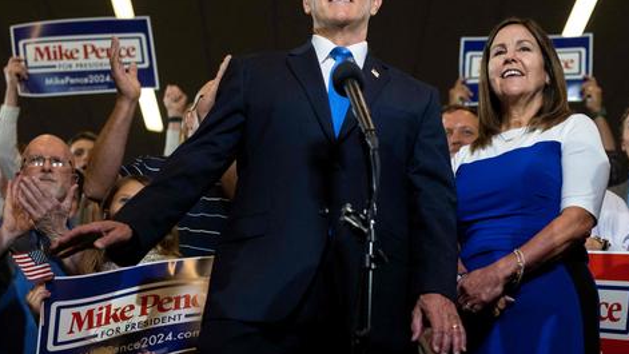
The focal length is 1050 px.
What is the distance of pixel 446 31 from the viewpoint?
9.61m

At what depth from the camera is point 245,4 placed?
921 centimetres

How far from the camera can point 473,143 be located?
10.4 feet

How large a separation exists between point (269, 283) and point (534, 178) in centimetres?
88

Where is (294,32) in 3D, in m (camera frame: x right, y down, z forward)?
(-0.18, -1.32, 9.68)

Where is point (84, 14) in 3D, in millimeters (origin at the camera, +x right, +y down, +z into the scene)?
(-2028, -1440, 9383)

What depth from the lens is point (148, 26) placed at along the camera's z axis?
5652 millimetres

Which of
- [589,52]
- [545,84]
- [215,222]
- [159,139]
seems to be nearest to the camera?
[545,84]

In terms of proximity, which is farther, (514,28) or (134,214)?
(514,28)

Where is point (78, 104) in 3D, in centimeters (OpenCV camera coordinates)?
(-262, -80, 1181)

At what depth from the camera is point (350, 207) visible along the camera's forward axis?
7.30 ft

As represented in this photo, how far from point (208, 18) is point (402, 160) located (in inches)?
280

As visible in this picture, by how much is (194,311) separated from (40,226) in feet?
2.43

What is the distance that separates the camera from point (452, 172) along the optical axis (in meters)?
2.67

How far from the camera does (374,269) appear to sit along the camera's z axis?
2194 millimetres

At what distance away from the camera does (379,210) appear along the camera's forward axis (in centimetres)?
254

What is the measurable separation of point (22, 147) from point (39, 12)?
13.7 ft

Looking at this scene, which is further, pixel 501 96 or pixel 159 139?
pixel 159 139

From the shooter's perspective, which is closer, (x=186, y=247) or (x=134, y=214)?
(x=134, y=214)

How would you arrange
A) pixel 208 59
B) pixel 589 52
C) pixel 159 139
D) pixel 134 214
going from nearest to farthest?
pixel 134 214, pixel 589 52, pixel 208 59, pixel 159 139

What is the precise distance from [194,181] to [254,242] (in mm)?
222

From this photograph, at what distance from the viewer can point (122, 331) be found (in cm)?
334

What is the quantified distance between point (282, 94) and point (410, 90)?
344mm
